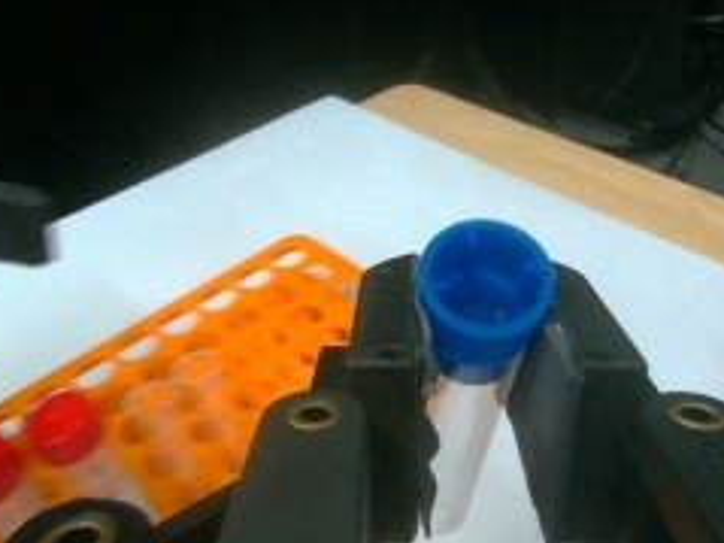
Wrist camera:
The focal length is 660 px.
Straight-line distance, pixel (352, 238) to the blue cap at pixel (486, 292)? I need it in inches. Reply in plain English.
Answer: Estimated: 14.5 inches.
Is the blue cap at pixel (486, 292) at a shallower depth than pixel (468, 4)?
Answer: yes
How far back from the lens is pixel (183, 107)? I need it in inches. Reply in plain English.
Answer: Pixel (183, 107) sits about 47.1 inches away.
Which is at less depth: pixel (352, 238) or pixel (89, 174)? Reply in plain English.
Answer: Should be pixel (352, 238).
